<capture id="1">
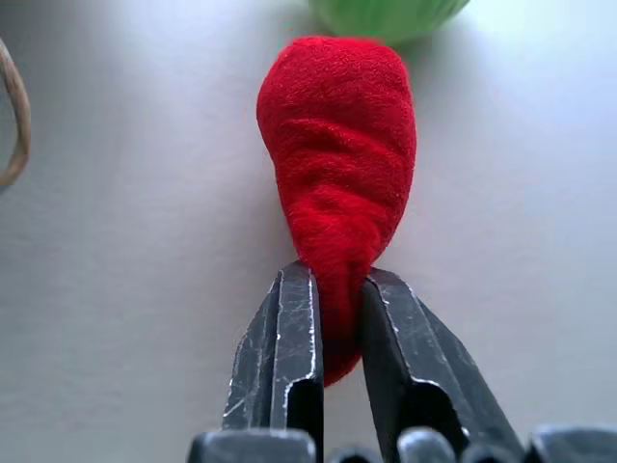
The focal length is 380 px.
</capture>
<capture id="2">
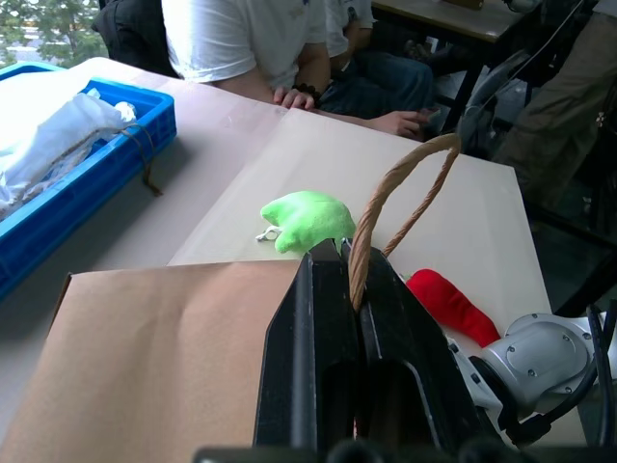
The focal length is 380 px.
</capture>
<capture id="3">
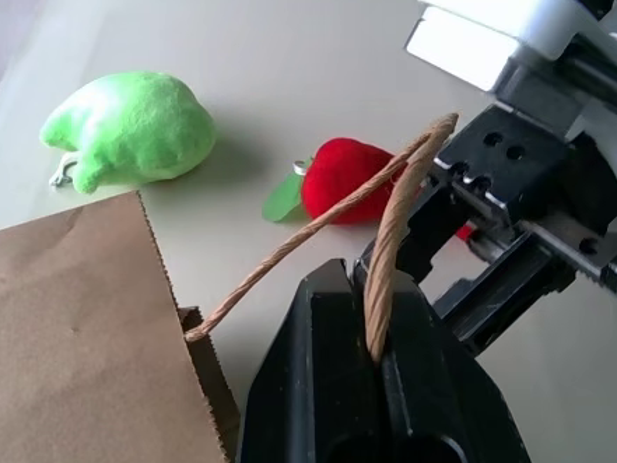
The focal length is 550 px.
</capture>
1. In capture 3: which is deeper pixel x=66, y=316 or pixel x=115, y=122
pixel x=115, y=122
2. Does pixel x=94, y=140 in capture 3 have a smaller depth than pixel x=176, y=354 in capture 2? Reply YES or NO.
NO
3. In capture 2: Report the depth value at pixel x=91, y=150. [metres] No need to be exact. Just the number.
0.39
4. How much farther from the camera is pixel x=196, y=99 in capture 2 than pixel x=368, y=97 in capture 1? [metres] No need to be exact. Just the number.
0.53
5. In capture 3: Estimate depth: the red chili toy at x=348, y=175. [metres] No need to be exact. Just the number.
0.28
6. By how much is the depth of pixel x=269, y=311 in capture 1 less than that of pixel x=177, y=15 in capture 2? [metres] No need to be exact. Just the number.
0.62
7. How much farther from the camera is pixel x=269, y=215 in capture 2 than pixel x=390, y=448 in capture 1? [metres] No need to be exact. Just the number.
0.33
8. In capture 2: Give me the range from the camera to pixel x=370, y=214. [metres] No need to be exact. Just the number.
0.07
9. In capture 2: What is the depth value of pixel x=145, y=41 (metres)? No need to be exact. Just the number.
0.81
